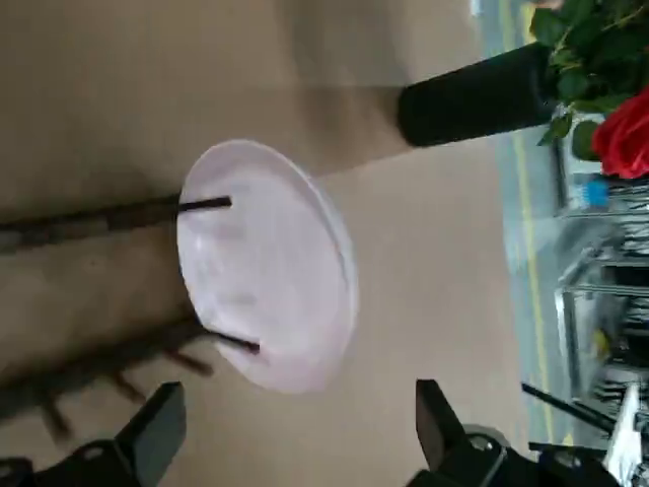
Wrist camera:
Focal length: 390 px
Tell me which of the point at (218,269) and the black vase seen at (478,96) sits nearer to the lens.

the point at (218,269)

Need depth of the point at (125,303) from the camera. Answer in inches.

12.6 in

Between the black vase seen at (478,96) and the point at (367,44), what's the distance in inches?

6.4 in

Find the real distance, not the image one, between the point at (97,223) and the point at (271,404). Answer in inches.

10.0 in

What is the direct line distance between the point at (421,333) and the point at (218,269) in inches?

15.8 in

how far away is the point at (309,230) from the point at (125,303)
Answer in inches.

7.1 in

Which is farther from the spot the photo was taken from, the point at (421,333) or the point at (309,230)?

the point at (421,333)

